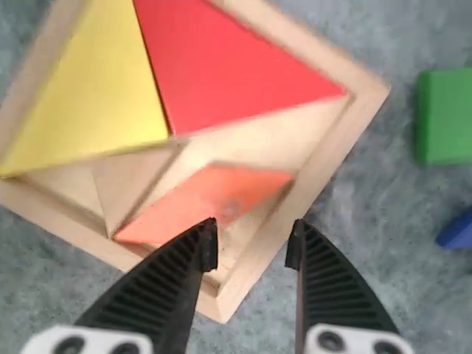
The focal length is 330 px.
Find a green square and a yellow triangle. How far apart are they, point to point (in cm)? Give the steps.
Green square: pixel (445, 91), depth ≈ 12.6 cm
Yellow triangle: pixel (97, 106), depth ≈ 12.6 cm
Gap across the image ≈ 13.1 cm
Depth gap = 12.6 − 12.6 = 0.0 cm
Distance = √(gap across the image² + depth gap²) = √(13.1² + 0.0²) = 13.1 cm
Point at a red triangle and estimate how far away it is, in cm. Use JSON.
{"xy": [220, 74], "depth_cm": 12.5}
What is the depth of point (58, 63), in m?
0.12
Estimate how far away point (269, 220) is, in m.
0.14
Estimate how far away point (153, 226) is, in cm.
13.7
